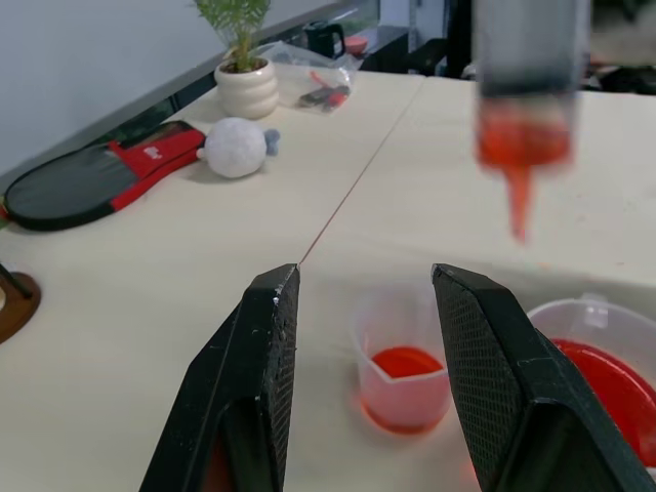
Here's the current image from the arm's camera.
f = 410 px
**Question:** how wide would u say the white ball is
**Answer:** Approximately 7.8 centimeters

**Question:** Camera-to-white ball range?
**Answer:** Approximately 50.6 centimeters

